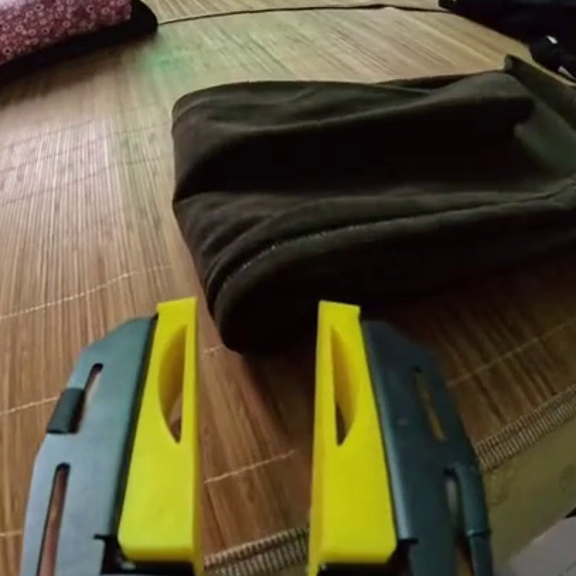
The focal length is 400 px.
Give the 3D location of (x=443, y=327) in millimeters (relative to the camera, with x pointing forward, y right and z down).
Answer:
(203, 83, 20)

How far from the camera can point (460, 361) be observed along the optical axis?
0.19 m

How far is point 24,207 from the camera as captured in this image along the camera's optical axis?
273 millimetres

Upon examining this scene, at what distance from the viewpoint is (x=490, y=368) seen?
7.41 inches

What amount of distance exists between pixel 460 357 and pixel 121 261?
0.20m

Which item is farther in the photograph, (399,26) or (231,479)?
(399,26)

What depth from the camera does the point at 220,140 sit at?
23.6 cm

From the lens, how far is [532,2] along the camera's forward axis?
0.57 m

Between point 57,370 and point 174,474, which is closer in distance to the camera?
point 174,474

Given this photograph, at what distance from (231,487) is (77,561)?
0.362 feet

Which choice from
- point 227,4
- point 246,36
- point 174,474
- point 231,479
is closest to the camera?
point 174,474

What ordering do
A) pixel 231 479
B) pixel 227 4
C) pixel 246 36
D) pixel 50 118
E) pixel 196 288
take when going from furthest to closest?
pixel 227 4, pixel 246 36, pixel 50 118, pixel 196 288, pixel 231 479

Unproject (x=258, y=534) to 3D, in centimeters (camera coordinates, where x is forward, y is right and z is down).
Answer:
(14.2, -1.0, 9.9)

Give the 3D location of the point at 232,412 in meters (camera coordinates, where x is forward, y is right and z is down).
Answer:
(0.177, -0.025, 0.057)

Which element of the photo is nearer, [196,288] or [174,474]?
[174,474]

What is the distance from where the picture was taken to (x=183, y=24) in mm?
563

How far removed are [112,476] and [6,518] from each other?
13.3 centimetres

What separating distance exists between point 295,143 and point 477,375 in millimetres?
172

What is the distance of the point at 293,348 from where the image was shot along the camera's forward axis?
7.80 inches

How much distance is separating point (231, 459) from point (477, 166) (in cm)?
26.7

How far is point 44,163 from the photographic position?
1.024 feet

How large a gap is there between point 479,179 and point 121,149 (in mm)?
292

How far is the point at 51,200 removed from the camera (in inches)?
10.91
